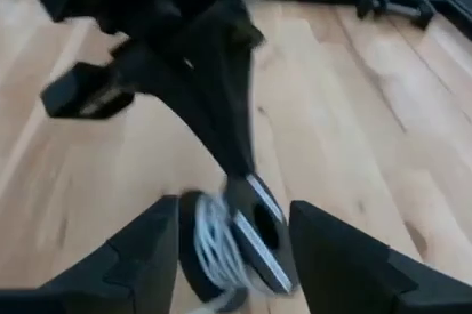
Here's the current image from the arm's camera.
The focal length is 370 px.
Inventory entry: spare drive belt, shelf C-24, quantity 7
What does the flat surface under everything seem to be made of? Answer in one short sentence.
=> It seems to be made of wood.
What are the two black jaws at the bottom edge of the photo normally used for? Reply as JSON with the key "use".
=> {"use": "gripping and holding objects"}
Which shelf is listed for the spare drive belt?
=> Shelf C-24
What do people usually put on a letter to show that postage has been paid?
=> A postage stamp
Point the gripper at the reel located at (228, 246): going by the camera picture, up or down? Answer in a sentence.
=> Camera frame says down.
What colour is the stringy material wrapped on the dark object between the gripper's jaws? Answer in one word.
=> White
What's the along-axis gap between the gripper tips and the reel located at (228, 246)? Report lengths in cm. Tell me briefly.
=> 4.5cm ahead.
